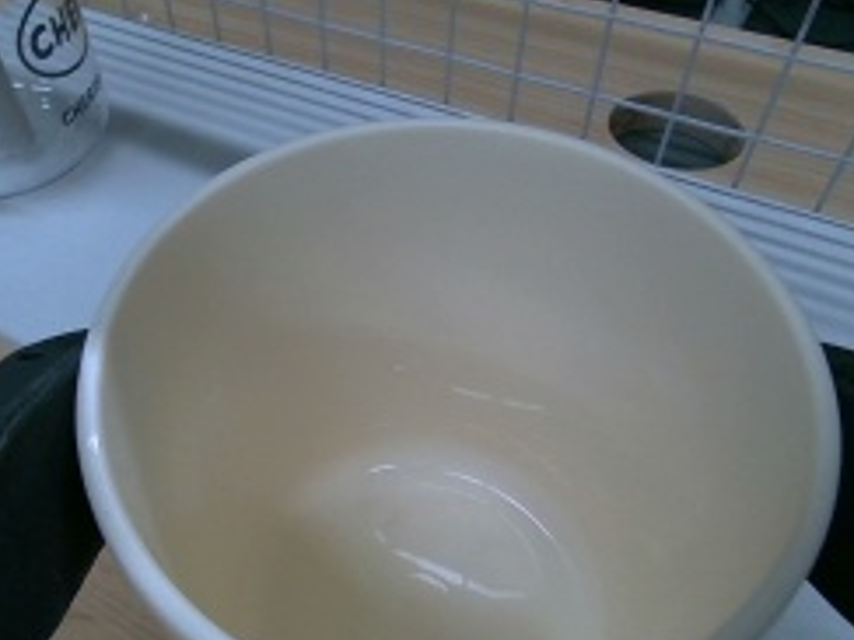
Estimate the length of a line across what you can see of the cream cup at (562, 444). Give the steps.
Actual size: about 7.3 cm
Endpoints: (82, 444), (834, 444)
Apparent size = 834 - 82 = 752 px
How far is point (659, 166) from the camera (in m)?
0.25
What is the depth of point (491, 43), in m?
0.32
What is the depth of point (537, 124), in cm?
28.6
